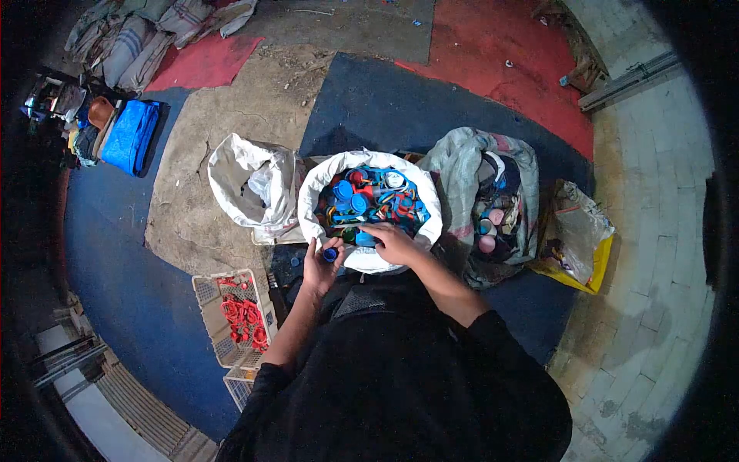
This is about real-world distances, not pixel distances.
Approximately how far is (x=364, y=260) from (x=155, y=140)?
201.4 centimetres

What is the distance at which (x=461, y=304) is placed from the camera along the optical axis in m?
0.444

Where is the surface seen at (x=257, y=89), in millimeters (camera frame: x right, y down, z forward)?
(-721, -989, 1301)

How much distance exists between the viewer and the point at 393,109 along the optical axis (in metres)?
1.381

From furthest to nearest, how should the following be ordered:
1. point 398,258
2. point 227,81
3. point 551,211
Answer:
point 227,81
point 551,211
point 398,258

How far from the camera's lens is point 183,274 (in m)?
1.431

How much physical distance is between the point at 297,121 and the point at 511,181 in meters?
1.250

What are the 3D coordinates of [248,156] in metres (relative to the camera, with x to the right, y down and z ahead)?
(-0.375, -0.252, 0.691)

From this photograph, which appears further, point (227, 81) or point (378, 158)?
point (227, 81)

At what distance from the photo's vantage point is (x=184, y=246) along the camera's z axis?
1382 millimetres

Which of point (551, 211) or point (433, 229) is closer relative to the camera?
point (433, 229)

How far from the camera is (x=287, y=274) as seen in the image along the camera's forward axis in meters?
1.464

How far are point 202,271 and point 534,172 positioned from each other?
6.670 feet

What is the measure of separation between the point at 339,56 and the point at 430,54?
681 millimetres

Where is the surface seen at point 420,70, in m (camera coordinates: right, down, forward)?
(0.419, -1.157, 1.365)

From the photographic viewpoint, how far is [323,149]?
139.2cm

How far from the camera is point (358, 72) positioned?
4.425 feet

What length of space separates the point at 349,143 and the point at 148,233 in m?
1.813

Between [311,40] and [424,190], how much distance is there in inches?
63.59

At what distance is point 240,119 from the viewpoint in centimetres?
133.2

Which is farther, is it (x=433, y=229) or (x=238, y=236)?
(x=238, y=236)

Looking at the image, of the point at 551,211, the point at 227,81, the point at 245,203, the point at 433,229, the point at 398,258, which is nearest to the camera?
the point at 398,258

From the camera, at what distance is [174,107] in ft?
4.089
